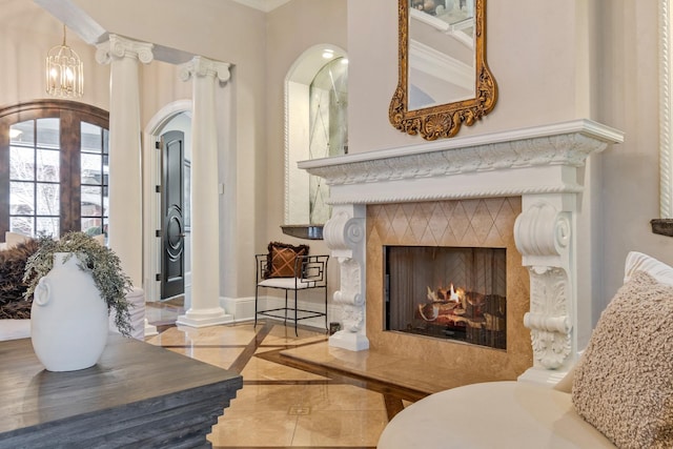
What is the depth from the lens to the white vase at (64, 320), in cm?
143.2
